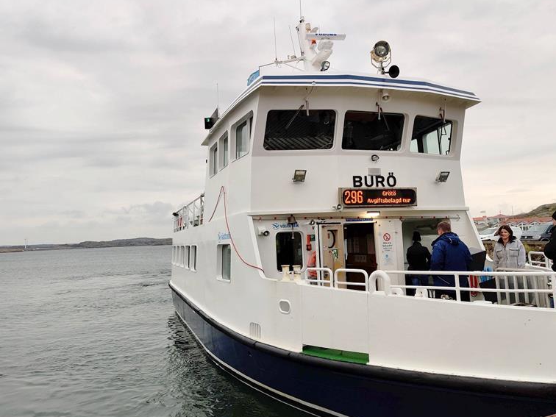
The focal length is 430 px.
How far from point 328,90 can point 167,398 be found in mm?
6388

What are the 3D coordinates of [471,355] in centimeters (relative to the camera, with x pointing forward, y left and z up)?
(427, -195, -148)

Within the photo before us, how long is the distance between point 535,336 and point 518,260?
2.67 meters

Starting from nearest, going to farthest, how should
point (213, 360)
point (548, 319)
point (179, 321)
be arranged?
point (548, 319) < point (213, 360) < point (179, 321)

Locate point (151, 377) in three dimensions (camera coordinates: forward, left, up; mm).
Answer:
(9558, 2824, -3789)

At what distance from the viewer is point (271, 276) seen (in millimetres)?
6874

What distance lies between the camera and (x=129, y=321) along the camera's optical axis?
1719 centimetres

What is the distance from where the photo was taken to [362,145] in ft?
23.8

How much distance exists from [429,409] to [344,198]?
331 cm

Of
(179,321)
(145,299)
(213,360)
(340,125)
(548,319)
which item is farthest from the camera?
(145,299)

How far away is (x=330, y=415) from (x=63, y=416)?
5372 millimetres

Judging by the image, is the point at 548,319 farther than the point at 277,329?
No

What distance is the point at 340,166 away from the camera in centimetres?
700

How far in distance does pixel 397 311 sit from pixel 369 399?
1.10 meters

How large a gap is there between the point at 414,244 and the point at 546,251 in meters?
2.10

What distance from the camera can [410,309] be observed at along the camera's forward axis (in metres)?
4.62

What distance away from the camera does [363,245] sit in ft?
26.0

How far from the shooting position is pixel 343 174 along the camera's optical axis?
22.9 feet

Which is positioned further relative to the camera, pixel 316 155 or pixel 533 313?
pixel 316 155

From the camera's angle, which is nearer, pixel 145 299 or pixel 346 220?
pixel 346 220

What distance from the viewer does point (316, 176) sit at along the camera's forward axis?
22.8 feet

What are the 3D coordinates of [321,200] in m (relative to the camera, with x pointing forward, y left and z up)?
(6.90, -0.70, 0.13)

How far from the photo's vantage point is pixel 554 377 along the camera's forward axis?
3.89 m
